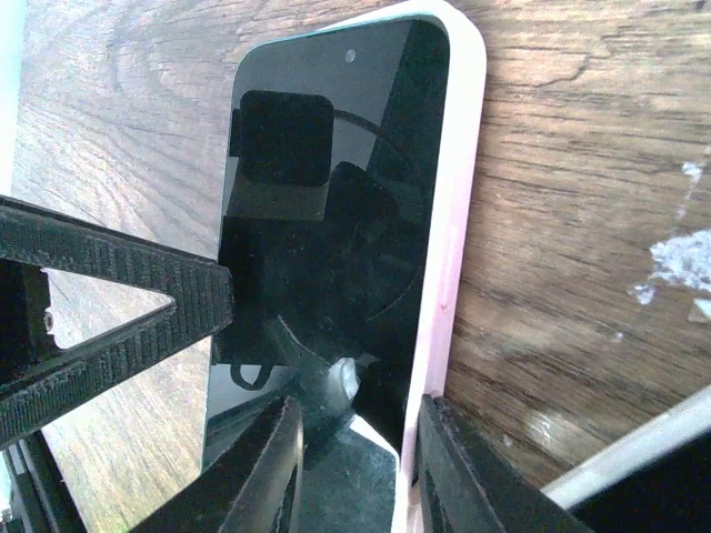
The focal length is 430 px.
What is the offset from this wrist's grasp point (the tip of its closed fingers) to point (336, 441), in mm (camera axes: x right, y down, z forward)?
(-6, 9, 12)

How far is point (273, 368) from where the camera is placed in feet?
0.398

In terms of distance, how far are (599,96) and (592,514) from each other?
7.4 cm

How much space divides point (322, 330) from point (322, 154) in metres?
0.044

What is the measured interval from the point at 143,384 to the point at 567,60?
0.709 feet

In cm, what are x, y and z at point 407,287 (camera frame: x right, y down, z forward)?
(1.2, 0.4, 9.4)

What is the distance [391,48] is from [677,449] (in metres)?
0.091

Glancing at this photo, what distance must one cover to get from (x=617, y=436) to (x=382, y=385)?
4.6 cm

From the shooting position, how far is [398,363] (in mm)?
95

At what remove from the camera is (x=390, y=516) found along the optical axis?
0.315 feet

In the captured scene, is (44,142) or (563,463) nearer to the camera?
(563,463)

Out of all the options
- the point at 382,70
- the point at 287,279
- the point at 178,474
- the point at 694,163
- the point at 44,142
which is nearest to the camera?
the point at 694,163

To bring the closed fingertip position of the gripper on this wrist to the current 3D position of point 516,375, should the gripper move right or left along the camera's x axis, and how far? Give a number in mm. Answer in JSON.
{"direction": "right", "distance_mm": 33}

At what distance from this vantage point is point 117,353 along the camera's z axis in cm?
10.3

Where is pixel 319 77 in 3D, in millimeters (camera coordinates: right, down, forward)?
(-9, -48, 109)

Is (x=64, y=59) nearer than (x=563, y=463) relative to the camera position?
No

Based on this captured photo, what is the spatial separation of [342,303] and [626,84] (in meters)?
0.073

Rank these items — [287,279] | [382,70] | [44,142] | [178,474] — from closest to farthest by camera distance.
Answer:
1. [382,70]
2. [287,279]
3. [178,474]
4. [44,142]

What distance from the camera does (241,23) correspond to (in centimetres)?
15.9

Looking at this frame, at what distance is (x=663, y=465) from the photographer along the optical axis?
64 mm

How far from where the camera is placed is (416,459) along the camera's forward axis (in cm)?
9.4

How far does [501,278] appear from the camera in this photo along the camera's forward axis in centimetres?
9.4

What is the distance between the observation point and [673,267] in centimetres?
7.4

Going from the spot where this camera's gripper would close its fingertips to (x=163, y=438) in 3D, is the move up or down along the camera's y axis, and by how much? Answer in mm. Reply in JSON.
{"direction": "down", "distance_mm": 44}

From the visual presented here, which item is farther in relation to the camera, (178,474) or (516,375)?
(178,474)

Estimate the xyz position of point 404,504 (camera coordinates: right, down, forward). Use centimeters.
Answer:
(1.1, 5.2, 9.4)

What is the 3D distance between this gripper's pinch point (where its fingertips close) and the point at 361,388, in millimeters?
9
